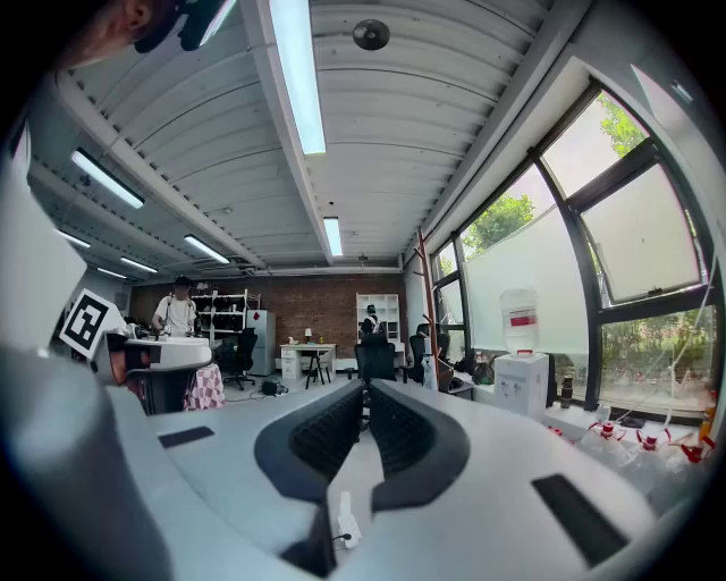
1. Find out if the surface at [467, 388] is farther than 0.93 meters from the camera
yes
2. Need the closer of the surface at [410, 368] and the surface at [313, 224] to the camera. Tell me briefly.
The surface at [410, 368] is closest.
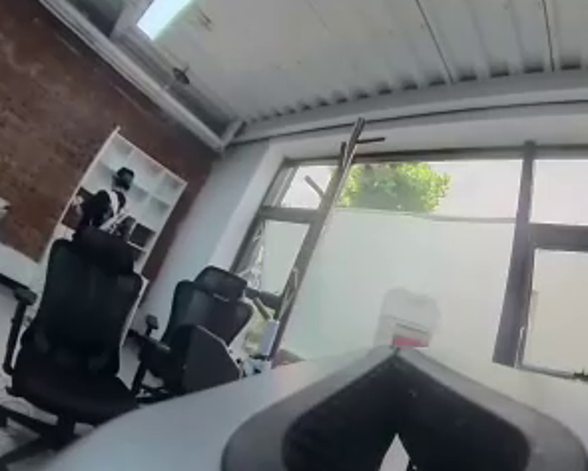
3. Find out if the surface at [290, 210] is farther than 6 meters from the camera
no
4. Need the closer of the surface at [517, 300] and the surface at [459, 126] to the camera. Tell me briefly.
The surface at [517, 300] is closest.
